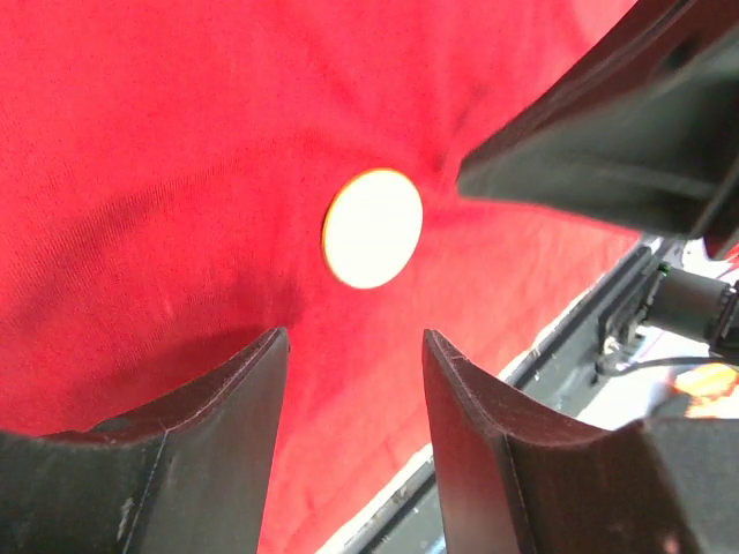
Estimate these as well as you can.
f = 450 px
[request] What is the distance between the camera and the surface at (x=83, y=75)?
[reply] That's 0.100 m.
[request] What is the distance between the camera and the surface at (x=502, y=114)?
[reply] That's 0.206 m.
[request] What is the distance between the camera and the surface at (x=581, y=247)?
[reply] That's 0.315 m.
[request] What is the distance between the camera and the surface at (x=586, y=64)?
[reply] That's 0.134 m.
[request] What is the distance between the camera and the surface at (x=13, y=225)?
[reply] That's 0.100 m.
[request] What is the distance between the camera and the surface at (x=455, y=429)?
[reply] That's 0.087 m.
